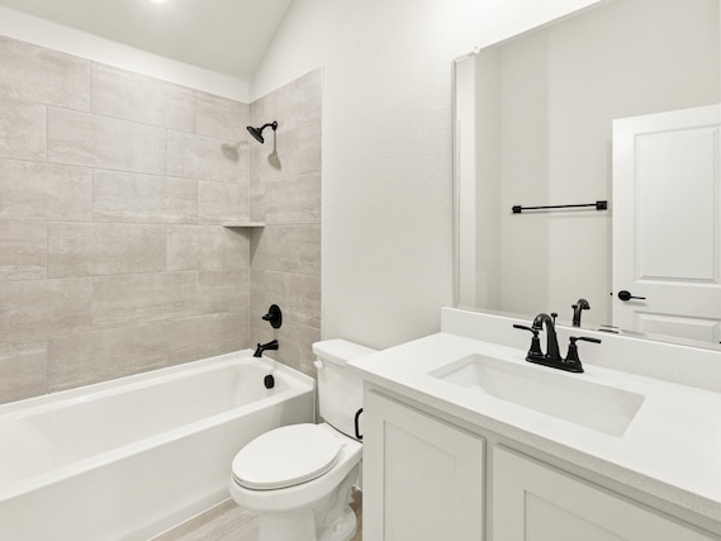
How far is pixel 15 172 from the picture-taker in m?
1.84

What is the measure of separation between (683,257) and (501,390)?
24.3 inches

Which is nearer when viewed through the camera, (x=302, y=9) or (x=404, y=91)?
(x=404, y=91)

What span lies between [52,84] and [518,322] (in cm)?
245

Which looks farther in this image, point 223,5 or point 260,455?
point 223,5

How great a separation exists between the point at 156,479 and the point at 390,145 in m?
1.78

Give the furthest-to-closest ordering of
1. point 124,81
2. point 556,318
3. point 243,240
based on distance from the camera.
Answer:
point 243,240
point 124,81
point 556,318

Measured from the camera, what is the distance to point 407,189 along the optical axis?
1725mm

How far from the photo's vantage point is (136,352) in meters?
2.26

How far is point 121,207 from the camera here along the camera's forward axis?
2179mm

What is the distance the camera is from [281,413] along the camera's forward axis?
2.09 m

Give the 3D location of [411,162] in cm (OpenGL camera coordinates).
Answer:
(22, 46, -170)

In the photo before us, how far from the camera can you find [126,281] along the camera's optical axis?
2.21 metres

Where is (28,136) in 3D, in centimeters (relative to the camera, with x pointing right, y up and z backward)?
(-163, 66, -188)

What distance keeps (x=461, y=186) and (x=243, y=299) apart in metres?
1.78

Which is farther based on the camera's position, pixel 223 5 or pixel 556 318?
pixel 223 5

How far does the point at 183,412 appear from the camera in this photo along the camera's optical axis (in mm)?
2352

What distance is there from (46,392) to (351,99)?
7.07ft

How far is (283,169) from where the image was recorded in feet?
8.00

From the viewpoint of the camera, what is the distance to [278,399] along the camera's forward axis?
2.09 m

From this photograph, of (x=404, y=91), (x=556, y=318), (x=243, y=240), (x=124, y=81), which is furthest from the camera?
(x=243, y=240)

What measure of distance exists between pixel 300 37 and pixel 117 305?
187cm

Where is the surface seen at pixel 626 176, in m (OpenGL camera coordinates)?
(0.78, 0.28, -1.18)
